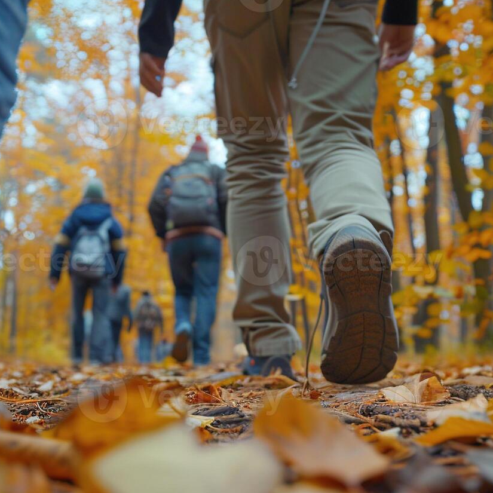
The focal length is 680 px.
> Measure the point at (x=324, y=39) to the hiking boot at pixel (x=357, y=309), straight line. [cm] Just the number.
49.9
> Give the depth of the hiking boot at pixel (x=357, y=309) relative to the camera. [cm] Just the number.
100.3
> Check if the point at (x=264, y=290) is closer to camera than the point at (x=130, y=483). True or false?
False
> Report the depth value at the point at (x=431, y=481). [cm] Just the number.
52.0
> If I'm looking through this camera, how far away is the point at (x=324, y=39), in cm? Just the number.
118.5
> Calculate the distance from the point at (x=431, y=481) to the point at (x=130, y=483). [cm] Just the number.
23.0
